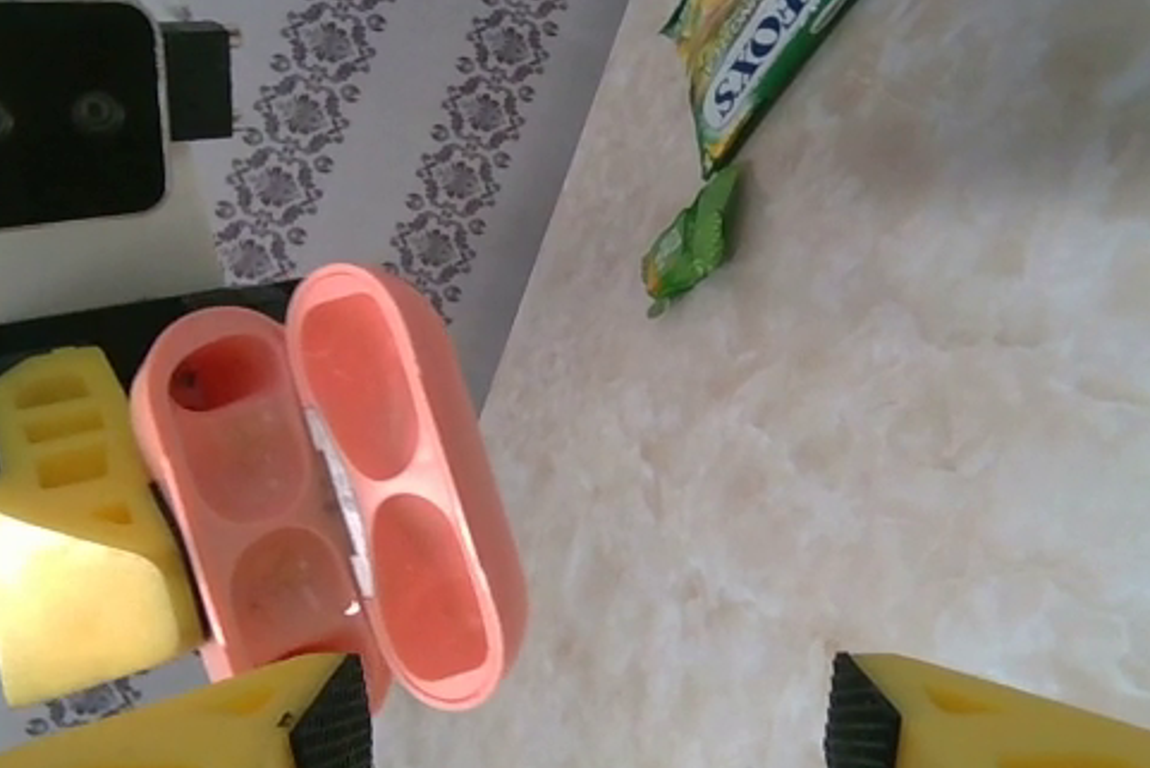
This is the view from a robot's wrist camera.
Q: Does a rightward nudge carry the coral-pink charging case at (316, 424) away from the centre or toward the centre of the image?
A: toward the centre
Q: Measuring x from the photo's centre, increasing to the right, is the coral-pink charging case at (316, 424)'s horizontal error positive or negative?
A: negative
